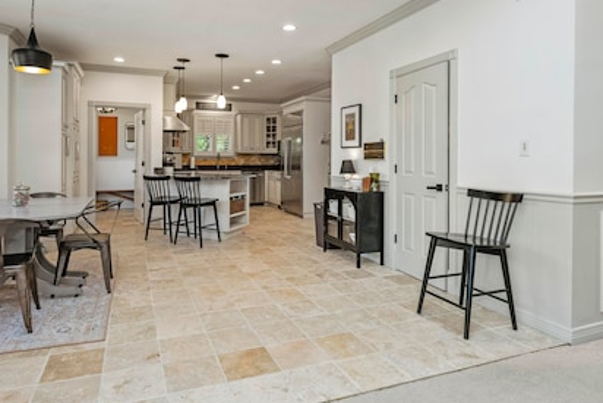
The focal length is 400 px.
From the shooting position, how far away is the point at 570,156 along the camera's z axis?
8.64 feet

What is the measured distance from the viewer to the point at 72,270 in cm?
388

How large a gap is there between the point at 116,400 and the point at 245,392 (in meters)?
0.62

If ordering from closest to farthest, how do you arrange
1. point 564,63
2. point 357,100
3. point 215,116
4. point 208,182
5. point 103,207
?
1. point 564,63
2. point 103,207
3. point 357,100
4. point 208,182
5. point 215,116

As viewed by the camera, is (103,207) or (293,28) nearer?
(103,207)

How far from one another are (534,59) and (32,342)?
3.80 metres

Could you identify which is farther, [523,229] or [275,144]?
[275,144]

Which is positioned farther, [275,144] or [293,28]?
[275,144]

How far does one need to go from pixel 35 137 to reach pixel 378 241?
4305 mm

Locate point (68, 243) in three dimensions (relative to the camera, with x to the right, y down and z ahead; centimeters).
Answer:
(-199, 36, 326)

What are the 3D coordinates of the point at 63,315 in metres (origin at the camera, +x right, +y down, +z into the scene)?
(-1.75, 0.83, 2.85)

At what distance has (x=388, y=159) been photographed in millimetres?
4334

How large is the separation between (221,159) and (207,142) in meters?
0.58

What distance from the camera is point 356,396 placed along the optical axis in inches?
81.1

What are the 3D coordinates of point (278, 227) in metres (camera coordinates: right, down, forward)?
(-0.41, 0.43, 6.73)

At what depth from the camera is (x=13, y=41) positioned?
4.39 meters

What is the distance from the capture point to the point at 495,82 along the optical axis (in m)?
3.07

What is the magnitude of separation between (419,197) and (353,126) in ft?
4.60

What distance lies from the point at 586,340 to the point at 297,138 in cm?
592

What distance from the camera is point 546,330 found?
9.31 ft

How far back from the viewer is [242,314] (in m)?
3.03

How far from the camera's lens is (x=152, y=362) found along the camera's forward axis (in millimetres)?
2275

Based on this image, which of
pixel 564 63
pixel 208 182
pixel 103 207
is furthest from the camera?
pixel 208 182
